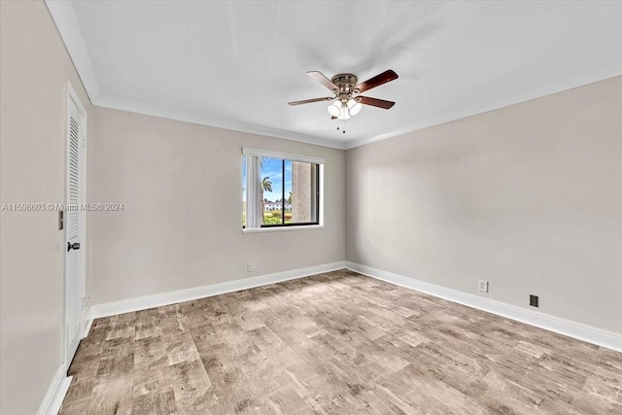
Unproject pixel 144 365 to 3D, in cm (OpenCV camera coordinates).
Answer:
(-131, 124, 210)

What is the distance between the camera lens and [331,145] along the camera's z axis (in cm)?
505

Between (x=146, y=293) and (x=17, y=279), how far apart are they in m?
2.32

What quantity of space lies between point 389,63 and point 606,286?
9.18 ft

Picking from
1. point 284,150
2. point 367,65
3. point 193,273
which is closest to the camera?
point 367,65

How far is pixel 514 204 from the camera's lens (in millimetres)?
2988

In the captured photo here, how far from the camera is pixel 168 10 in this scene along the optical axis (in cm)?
169

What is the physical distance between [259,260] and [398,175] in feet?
8.43

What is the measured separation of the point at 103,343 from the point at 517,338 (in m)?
3.84

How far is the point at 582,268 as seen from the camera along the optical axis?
255 cm

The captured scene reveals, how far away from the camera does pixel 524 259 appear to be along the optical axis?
115 inches

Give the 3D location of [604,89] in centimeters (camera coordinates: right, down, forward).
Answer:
(265, -106, 242)

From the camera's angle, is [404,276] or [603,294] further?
[404,276]

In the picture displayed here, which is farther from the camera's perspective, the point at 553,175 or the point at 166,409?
the point at 553,175

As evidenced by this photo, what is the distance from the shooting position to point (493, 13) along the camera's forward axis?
5.66 ft

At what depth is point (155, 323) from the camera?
286 cm

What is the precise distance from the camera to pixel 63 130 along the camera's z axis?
186cm

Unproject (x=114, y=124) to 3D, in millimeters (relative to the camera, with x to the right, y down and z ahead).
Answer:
(-2264, -950, 3086)

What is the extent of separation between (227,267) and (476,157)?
3616 millimetres

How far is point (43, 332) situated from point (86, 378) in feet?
2.37

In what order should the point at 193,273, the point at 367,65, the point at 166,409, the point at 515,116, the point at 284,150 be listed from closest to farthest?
the point at 166,409, the point at 367,65, the point at 515,116, the point at 193,273, the point at 284,150

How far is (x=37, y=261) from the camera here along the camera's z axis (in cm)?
141

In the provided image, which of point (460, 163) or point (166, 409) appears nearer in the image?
point (166, 409)
